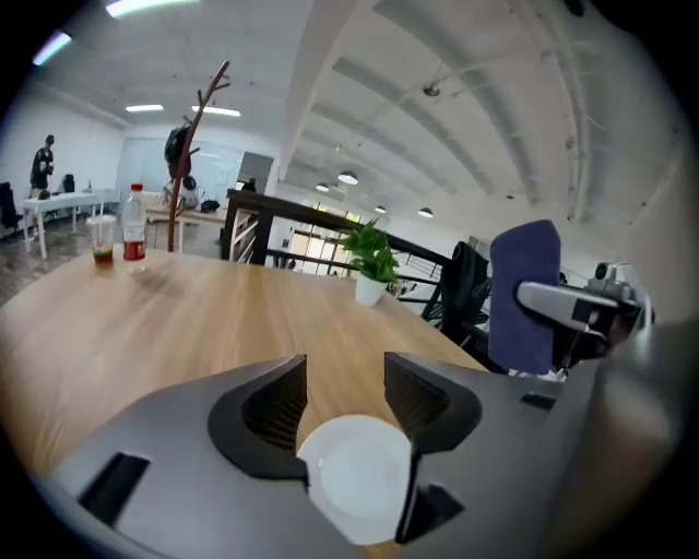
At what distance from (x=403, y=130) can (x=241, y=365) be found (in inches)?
182.03

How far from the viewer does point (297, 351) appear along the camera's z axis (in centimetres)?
26.5

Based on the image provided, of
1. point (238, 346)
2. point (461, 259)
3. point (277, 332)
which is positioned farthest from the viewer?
point (461, 259)

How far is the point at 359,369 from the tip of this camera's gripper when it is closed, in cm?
19.6

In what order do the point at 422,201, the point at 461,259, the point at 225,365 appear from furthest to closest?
the point at 422,201 → the point at 461,259 → the point at 225,365

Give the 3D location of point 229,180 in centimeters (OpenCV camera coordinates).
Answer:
(-317.7, -258.9, 347.1)

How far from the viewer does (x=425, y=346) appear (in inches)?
15.89

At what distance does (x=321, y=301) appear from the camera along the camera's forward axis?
0.463 metres

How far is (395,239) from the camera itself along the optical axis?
0.946 m

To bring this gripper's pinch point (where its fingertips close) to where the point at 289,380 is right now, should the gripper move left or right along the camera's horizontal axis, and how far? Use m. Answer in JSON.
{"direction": "left", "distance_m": 0.038}

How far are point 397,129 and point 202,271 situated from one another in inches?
177.76

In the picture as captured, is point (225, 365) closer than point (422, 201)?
Yes

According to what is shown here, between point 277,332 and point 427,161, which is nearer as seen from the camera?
point 277,332

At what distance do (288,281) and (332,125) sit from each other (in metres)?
4.726

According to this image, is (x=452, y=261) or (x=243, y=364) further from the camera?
(x=452, y=261)

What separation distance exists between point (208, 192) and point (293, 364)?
5.463m

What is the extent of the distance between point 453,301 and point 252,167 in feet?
17.511

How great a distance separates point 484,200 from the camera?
14.624 feet

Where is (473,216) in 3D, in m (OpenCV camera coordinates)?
(4.413, -2.157, 4.852)

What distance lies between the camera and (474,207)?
4765mm

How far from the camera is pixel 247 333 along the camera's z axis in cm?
25.6

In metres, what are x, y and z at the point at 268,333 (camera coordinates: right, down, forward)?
(-0.149, 0.104, 0.278)

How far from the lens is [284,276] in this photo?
1.760 feet

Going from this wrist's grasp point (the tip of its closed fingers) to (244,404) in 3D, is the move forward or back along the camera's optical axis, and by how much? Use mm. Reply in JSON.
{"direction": "back", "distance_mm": 68}

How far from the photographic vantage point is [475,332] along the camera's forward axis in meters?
0.681

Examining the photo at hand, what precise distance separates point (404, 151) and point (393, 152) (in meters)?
0.300

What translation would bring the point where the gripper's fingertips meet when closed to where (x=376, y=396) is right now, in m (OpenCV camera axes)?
(0.035, 0.134, 0.114)
